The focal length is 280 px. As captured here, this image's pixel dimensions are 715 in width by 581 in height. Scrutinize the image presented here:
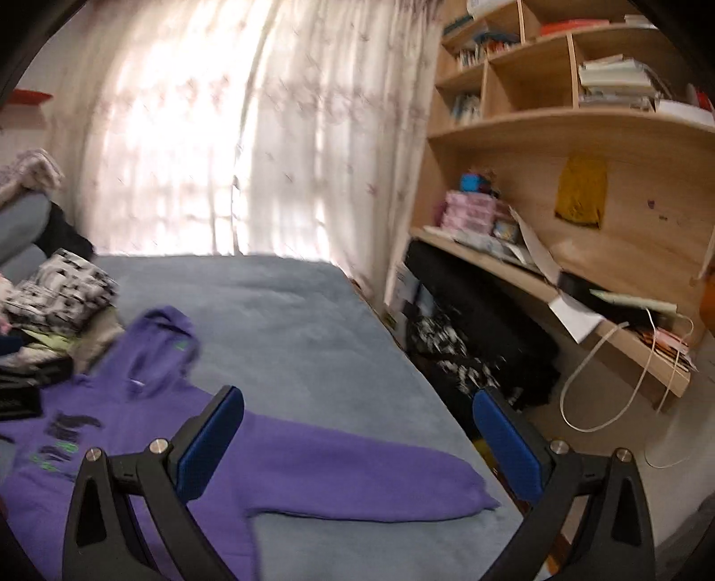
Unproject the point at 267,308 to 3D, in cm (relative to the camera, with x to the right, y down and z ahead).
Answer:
(-27.6, 0.1, 80.7)

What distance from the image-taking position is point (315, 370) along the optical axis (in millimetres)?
590

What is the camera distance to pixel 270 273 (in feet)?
3.465

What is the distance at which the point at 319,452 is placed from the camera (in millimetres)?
386

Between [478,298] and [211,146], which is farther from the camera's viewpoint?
[211,146]

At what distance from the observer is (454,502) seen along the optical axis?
31.6cm

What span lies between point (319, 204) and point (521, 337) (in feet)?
3.617

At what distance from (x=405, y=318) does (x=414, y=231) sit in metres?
0.413

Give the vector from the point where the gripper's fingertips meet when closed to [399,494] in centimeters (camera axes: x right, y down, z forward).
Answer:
(5.9, 23.5, 20.2)

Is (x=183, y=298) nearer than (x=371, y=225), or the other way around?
(x=183, y=298)

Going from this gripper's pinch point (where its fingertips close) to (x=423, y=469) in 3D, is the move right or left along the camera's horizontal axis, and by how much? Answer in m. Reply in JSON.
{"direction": "right", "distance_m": 0.104}

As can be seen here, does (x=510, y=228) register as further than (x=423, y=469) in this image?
Yes

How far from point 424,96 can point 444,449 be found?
150.4 cm

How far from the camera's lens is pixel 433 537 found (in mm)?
262

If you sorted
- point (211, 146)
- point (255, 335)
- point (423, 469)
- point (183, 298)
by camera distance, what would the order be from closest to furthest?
point (423, 469)
point (255, 335)
point (183, 298)
point (211, 146)

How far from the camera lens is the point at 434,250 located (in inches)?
42.50

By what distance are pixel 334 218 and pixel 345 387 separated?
0.989 metres

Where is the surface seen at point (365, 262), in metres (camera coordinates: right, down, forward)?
(0.036, -0.223, 1.325)

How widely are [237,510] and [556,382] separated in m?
0.954

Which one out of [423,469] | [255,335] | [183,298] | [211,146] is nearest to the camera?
[423,469]

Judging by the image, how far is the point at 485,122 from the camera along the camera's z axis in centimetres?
70.9

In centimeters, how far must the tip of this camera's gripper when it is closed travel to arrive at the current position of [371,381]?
47.3

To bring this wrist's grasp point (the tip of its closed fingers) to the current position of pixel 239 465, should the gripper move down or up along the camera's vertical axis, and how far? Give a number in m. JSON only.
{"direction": "down", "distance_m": 0.196}

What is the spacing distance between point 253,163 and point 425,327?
1088 mm

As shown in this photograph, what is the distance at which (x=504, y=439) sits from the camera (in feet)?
0.260

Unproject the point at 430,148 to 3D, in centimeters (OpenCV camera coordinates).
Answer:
(33.8, -74.8, 109.6)

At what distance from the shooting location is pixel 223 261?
1.133m
